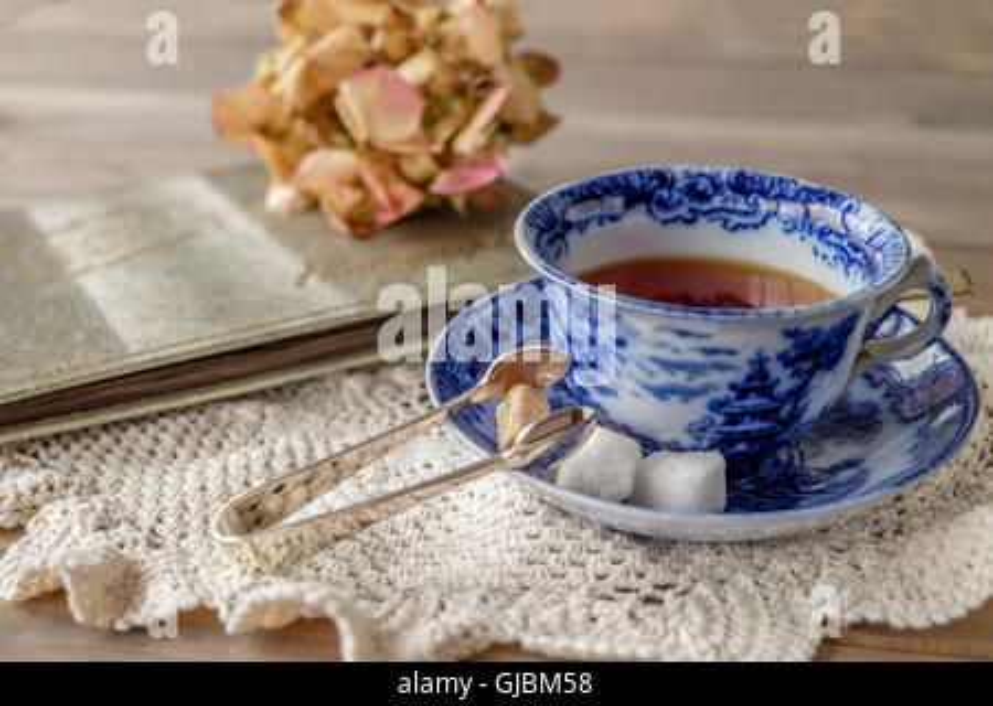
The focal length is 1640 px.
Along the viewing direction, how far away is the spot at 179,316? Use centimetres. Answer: 48.8
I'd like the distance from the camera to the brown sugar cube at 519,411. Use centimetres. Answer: 42.5
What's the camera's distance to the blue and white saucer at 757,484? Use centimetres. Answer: 43.0
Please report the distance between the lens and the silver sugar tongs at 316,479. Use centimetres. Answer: 41.3
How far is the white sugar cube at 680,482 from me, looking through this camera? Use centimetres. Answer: 40.0
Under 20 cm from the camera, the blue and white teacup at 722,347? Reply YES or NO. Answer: NO
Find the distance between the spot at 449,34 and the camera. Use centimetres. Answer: 55.3
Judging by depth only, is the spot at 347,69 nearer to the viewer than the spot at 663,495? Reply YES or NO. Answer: NO
